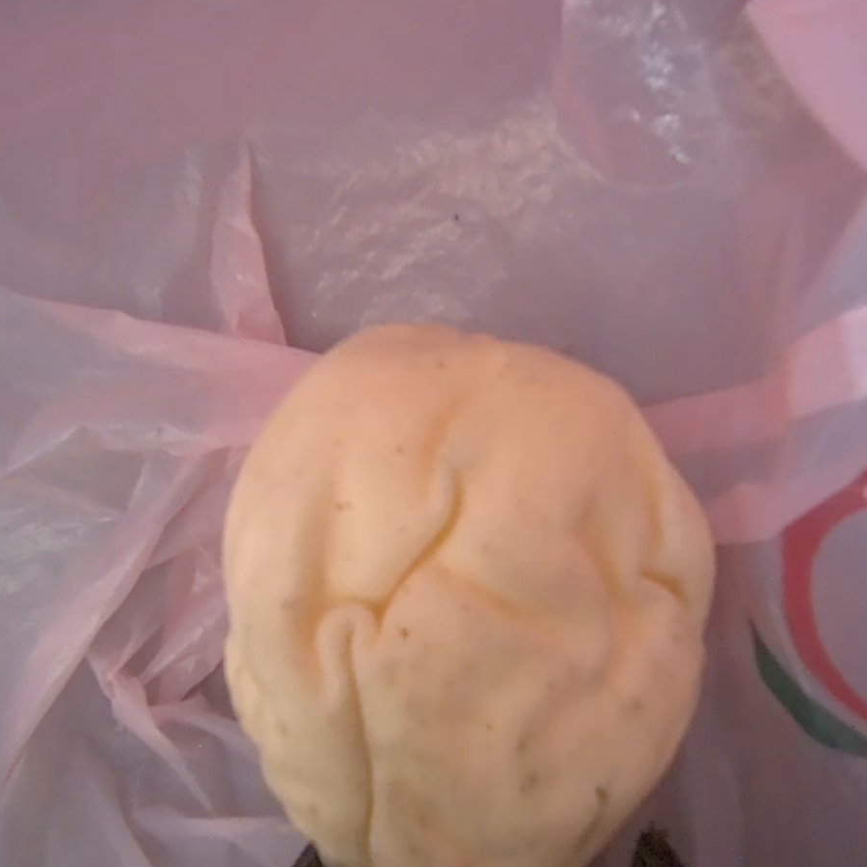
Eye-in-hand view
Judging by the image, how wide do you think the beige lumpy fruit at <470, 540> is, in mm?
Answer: 64 mm
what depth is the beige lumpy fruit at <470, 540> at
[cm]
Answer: 7.9 cm
